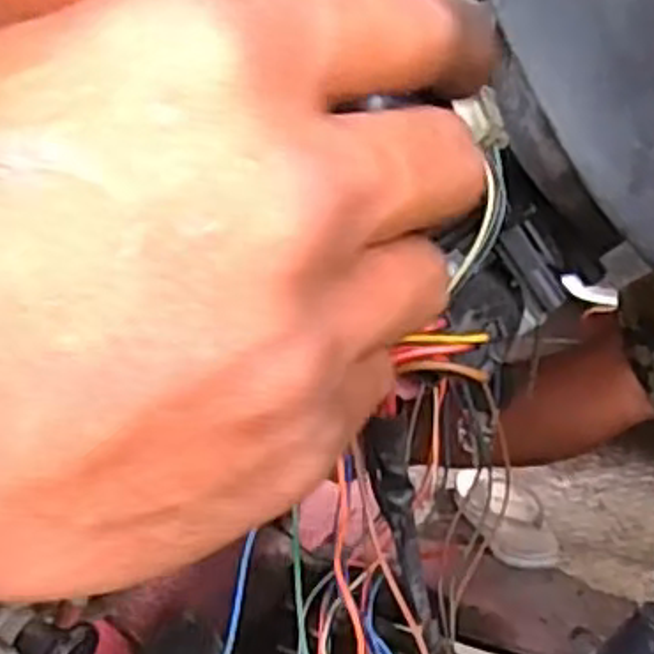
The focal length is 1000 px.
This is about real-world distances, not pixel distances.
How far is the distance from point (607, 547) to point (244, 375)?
47.80 inches

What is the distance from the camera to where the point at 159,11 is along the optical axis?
147 millimetres

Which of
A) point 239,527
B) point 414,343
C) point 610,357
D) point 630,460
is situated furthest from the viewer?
point 630,460

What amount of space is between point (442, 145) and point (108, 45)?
59 millimetres

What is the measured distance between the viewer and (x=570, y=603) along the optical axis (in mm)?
1108

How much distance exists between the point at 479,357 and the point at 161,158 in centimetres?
24.2

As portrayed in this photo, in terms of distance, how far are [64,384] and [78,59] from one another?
4.3cm

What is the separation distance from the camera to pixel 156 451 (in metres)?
0.151

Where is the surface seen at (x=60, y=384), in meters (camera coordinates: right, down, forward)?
(-0.036, 0.009, 0.144)

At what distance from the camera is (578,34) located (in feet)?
0.985

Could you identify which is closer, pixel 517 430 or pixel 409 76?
pixel 409 76

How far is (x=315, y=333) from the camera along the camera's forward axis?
0.155 metres

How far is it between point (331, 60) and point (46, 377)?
0.064 m

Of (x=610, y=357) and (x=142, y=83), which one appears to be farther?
(x=610, y=357)

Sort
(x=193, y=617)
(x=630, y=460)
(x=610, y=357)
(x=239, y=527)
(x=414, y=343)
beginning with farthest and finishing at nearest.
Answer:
(x=630, y=460) → (x=610, y=357) → (x=193, y=617) → (x=414, y=343) → (x=239, y=527)

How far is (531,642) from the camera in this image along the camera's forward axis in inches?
41.52

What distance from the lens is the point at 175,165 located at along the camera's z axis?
0.474 feet

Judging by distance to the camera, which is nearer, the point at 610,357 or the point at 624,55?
the point at 624,55

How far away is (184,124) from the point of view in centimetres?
14.5

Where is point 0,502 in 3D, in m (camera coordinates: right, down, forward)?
(-0.046, 0.026, 0.148)

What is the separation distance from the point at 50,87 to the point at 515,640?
101.3cm

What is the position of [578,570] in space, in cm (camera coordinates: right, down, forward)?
(31.5, 30.3, 119.1)

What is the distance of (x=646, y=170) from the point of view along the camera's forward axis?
29.9 centimetres
